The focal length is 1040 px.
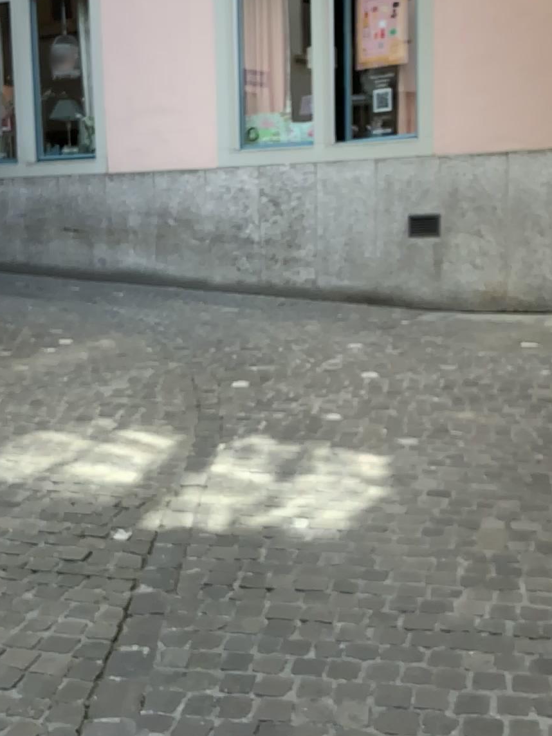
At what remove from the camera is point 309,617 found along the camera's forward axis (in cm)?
308

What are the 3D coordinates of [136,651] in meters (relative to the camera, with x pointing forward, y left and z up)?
(2.91, 0.39, -0.79)

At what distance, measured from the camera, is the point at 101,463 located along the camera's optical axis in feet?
14.9

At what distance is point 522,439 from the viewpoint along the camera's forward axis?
471 centimetres

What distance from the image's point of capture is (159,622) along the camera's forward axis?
308 centimetres

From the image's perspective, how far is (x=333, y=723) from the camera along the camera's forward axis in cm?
252

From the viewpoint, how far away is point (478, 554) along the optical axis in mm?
3459

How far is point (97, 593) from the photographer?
3.28m

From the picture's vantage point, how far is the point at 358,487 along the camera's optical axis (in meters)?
4.18

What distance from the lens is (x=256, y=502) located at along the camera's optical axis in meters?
4.07
